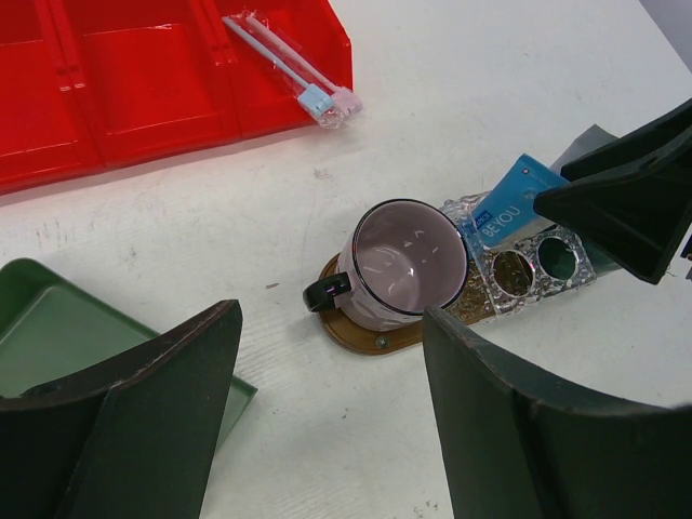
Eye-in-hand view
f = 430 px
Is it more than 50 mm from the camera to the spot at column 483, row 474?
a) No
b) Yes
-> b
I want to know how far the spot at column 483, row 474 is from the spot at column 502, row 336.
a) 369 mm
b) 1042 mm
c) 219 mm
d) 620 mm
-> a
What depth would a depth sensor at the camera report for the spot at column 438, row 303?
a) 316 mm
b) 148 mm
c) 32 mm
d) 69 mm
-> a
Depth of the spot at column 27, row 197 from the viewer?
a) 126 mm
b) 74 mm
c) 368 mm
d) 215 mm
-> c
